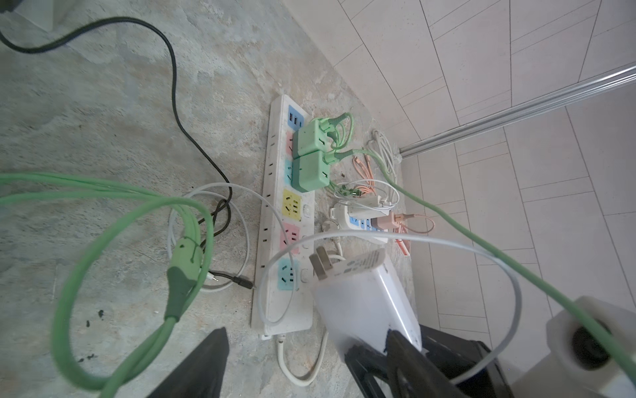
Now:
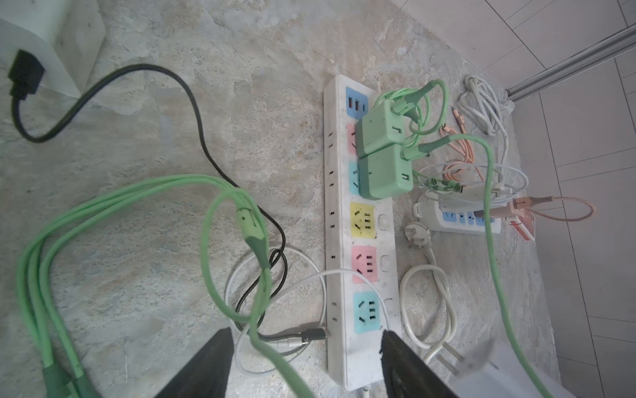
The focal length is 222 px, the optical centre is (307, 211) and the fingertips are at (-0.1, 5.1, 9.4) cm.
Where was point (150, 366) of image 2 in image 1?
[80, 291]
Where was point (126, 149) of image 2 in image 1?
[87, 91]
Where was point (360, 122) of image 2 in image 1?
[297, 132]
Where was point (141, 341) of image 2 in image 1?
[75, 266]
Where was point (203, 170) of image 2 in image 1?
[160, 131]
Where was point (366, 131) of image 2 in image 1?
[300, 139]
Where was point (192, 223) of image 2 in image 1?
[144, 173]
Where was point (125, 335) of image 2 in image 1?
[58, 257]
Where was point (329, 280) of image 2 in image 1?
[260, 247]
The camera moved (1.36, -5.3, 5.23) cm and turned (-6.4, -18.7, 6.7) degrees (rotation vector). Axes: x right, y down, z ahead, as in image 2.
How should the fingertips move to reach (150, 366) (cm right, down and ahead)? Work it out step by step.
Same point in image 1: (80, 291)
Lens distortion: small
Without the rotation = (80, 291) rotated by (6.4, 18.7, -6.7) degrees = (205, 266)
Shift in y = 266 - 366 = -100 px
Pixels from centre = 266 - 211 = 55 px
Depth = (focal length · move down - pixels from centre · move ahead) / shift = (222 · (-5.3) - 55 · 5.23) / (-100) = (-1176.6 - 287.65) / (-100) = -1464.25 / (-100) = 14.6 cm
Right of the camera ≈ -10.3 cm
Down from the camera ≈ 9.4 cm
From the fingertips = (right, down, depth) - fingertips = (-10.3, 9.4, 14.6) - (-0.1, 5.1, 9.4) = (-10.2, 4.3, 5.2) cm
Between the fingers? no
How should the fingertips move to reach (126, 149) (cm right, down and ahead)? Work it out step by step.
Same point in image 1: (87, 91)
Lens distortion: small
Without the rotation = (87, 91) rotated by (6.4, 18.7, -6.7) degrees = (181, 108)
Shift in x = 181 - 126 = 55 px
Pixels from centre = 181 - 307 = -126 px
Depth = (focal length · move right - pixels from centre · move ahead) / shift = (222 · 1.36 - (-126) · 5.23) / 55 = (301.92 - (-658.98)) / 55 = 960.9 / 55 = 17.5 cm
Right of the camera ≈ -14.3 cm
Down from the camera ≈ -4.6 cm
From the fingertips = (right, down, depth) - fingertips = (-14.3, -4.6, 17.5) - (-0.1, 5.1, 9.4) = (-14.2, -9.7, 8.1) cm
Between the fingers? no
